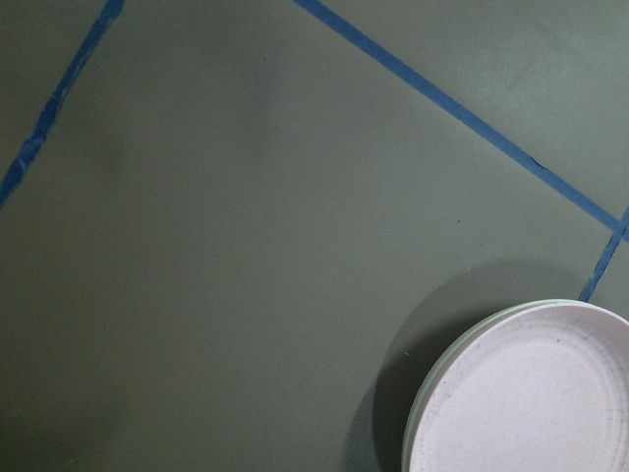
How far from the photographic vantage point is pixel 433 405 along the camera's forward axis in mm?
332

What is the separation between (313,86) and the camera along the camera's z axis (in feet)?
1.009

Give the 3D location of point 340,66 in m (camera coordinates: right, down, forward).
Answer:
(0.017, -0.117, 0.310)

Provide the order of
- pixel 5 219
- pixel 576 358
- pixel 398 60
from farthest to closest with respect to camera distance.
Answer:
pixel 576 358
pixel 398 60
pixel 5 219

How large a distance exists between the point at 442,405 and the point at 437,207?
144mm

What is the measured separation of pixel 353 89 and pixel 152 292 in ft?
0.626

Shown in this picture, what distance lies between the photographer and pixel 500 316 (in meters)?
0.322

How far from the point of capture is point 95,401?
0.972 feet

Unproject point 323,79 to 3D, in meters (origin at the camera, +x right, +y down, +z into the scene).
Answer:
(0.006, -0.108, 0.309)

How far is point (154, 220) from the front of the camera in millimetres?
294

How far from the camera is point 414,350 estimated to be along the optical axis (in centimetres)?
34.1

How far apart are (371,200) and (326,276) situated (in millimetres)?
63

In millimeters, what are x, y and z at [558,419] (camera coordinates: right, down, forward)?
(192, 143, 359)

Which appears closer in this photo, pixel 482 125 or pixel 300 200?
pixel 300 200

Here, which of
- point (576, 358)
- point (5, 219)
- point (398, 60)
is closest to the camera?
point (5, 219)

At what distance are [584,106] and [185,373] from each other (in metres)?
0.357

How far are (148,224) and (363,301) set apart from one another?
0.155 meters

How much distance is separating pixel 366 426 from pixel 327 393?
0.040 m

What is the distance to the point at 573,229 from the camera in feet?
1.189

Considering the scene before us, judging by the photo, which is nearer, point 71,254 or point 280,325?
point 71,254

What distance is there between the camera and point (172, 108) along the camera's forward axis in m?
0.290

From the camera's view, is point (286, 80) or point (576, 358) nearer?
point (286, 80)

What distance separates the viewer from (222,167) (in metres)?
0.300
